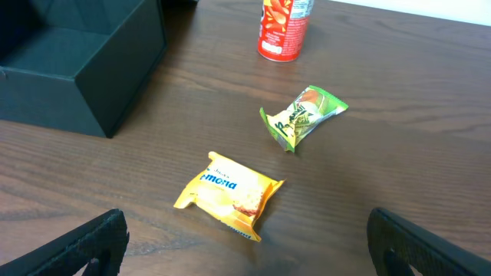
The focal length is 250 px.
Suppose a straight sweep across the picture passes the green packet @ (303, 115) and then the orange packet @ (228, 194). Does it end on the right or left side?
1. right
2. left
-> 2
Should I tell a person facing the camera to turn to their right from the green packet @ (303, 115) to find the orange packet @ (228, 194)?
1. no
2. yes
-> 2
